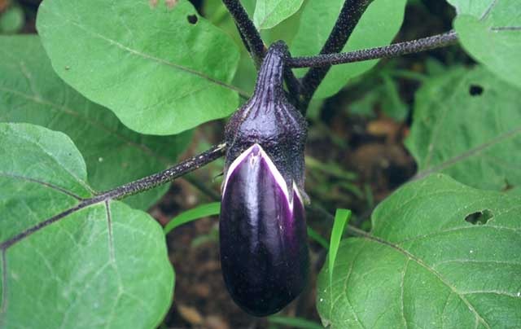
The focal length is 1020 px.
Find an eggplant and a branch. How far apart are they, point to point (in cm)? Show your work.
Eggplant: at (265, 195), depth ~ 57.9 cm
Branch: at (377, 51), depth ~ 59.0 cm
Offset in the image plane ~ 10.5 cm
Depth offset = 59.0 - 57.9 = 1.1 cm
Distance = sqrt(offset in the image plane**2 + depth offset**2) = sqrt(10.5**2 + 1.1**2) = 10.6 cm
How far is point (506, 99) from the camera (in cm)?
86.4
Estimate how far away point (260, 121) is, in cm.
58.8
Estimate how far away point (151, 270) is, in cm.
58.2
